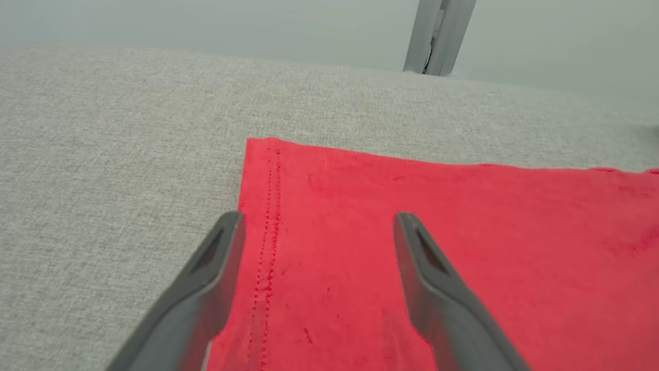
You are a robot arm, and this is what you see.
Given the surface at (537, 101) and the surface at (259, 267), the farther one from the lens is the surface at (537, 101).
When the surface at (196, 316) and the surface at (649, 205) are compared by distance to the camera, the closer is the surface at (196, 316).
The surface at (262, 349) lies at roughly 12.2 centimetres from the camera.
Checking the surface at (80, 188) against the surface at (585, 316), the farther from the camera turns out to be the surface at (80, 188).
